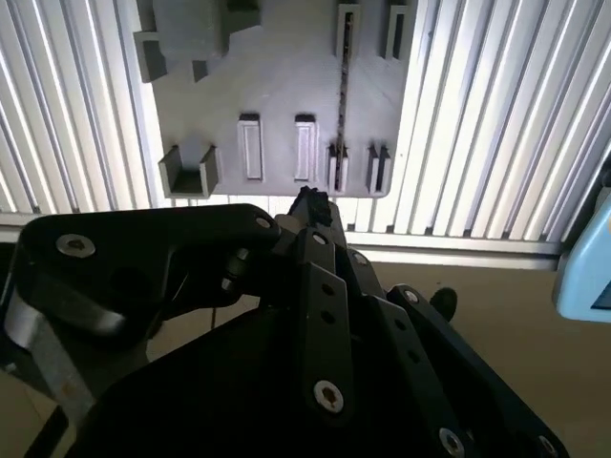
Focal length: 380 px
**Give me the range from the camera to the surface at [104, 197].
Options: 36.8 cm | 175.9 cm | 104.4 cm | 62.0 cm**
36.8 cm

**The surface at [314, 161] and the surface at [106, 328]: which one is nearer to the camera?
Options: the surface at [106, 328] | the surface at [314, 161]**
the surface at [106, 328]

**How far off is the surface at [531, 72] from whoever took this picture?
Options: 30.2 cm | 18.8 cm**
30.2 cm

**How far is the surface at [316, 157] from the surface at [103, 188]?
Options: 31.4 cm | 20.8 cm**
20.8 cm

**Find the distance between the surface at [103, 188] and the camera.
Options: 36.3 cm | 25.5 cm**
36.3 cm

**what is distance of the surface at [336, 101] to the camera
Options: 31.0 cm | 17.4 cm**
31.0 cm

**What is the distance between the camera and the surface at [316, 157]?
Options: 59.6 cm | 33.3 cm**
33.3 cm

